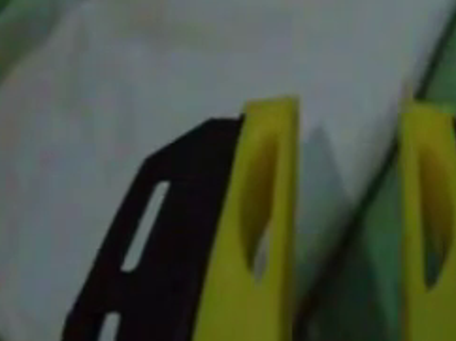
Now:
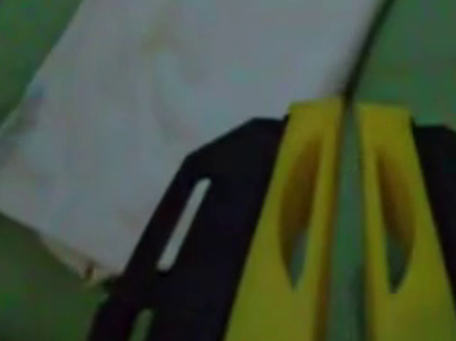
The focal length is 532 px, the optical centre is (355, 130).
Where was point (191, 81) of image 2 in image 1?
[173, 78]
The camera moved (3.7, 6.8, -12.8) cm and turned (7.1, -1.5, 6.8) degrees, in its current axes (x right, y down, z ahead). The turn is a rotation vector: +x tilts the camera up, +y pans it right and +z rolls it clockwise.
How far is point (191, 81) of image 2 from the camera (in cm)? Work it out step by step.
Match in image 1: (173, 78)
Lens distortion: too large to triangulate
Depth ≈ 48.3 cm
